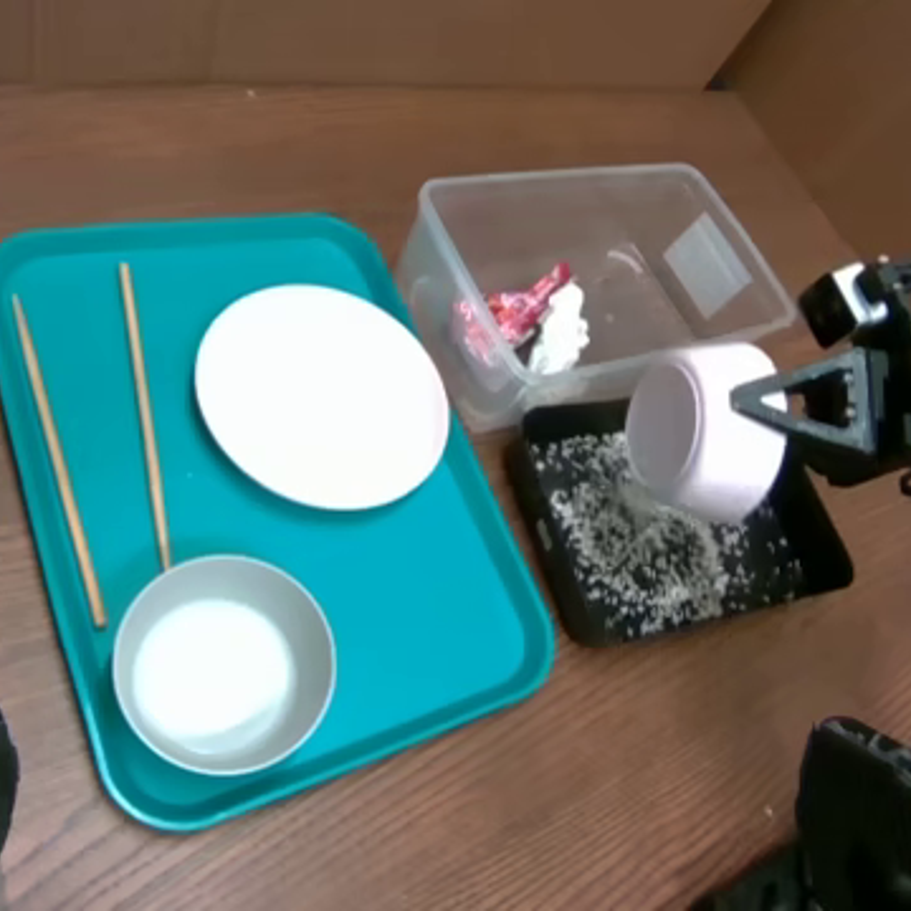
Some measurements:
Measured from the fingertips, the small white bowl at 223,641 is 16 inches away.
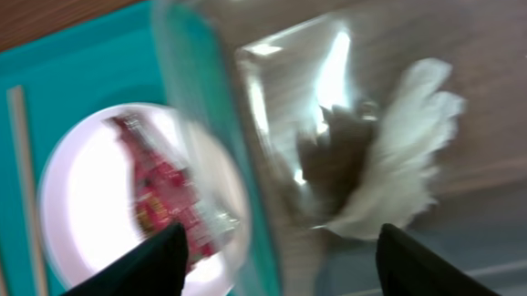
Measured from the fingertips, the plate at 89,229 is 10 inches away.
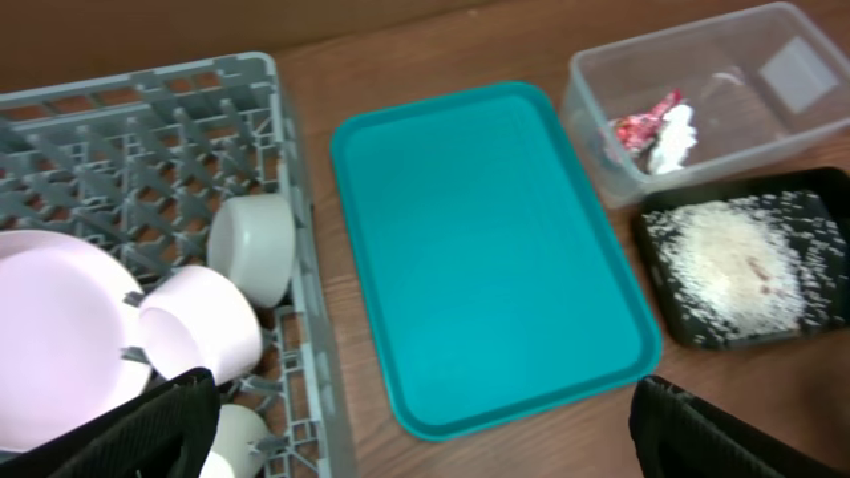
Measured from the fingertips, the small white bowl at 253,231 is 13 inches away.
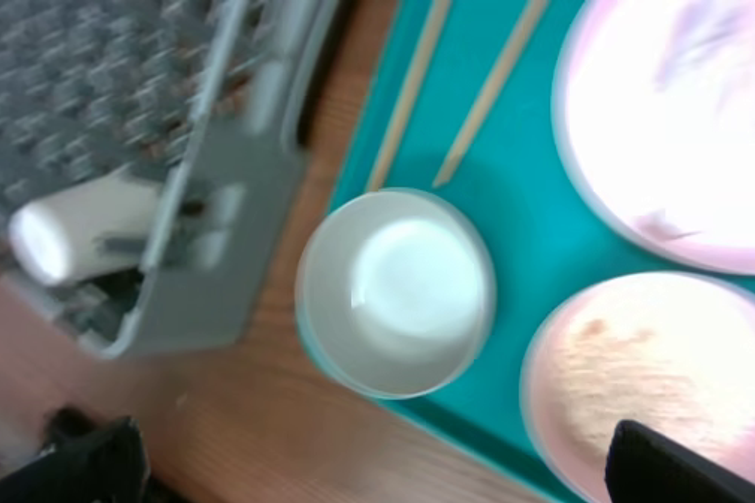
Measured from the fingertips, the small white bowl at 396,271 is 9 inches away.
